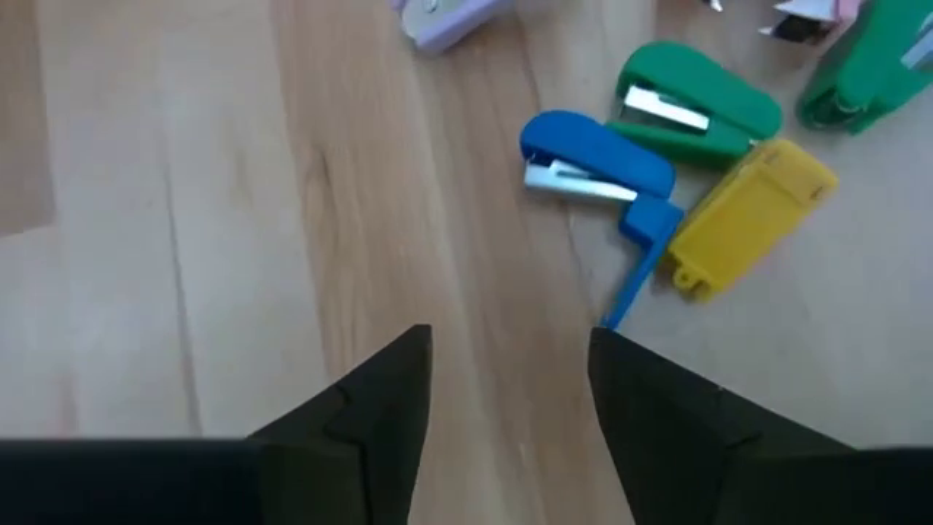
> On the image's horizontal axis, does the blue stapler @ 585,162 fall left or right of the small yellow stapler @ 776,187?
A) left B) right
A) left
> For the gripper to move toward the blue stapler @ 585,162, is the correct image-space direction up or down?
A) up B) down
A) up
